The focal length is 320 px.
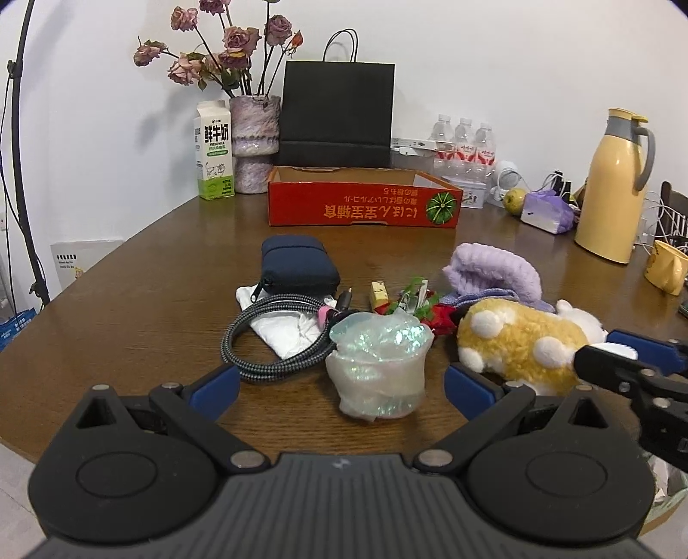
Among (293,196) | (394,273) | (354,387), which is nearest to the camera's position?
(354,387)

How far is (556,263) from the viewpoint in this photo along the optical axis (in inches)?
17.07

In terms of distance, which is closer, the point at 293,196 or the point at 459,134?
the point at 293,196

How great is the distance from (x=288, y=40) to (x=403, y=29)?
300 millimetres

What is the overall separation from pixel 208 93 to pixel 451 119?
2.172ft

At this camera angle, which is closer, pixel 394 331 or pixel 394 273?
pixel 394 331

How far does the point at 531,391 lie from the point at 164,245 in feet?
1.56

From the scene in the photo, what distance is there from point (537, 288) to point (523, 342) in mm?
107

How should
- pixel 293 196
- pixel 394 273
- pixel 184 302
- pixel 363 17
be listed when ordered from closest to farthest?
pixel 184 302
pixel 394 273
pixel 293 196
pixel 363 17

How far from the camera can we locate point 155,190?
819mm

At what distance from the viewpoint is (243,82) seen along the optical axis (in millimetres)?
600

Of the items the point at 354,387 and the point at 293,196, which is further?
the point at 293,196

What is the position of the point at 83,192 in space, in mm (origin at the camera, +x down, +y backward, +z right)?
(-323, -797, -889)

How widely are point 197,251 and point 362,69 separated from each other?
540mm

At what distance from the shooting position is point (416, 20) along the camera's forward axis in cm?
61.3

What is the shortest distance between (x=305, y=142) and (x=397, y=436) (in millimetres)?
666

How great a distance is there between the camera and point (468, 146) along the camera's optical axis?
2.410ft

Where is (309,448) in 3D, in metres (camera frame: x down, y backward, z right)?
(0.089, -0.161, -0.018)

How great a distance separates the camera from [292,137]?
671 millimetres

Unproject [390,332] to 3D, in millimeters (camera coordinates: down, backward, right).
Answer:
(24, -165, 25)

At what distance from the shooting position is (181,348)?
227 millimetres

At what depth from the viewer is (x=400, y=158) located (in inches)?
27.65

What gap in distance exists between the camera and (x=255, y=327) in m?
0.24
